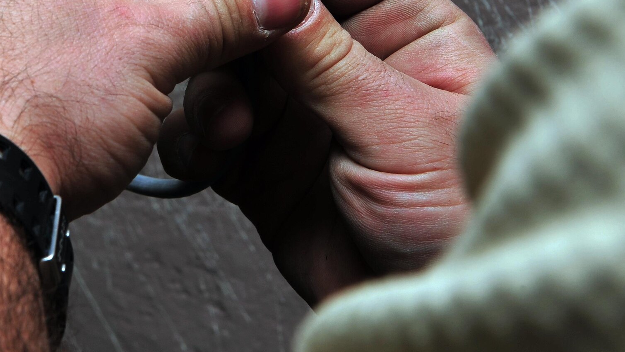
Q: how far away is the watch buckle from the camera in this shot
Answer in inches.
A: 7.9 inches
Q: Give an estimate of the overall length of the watch buckle. Answer in inches.
A: 0.9 inches
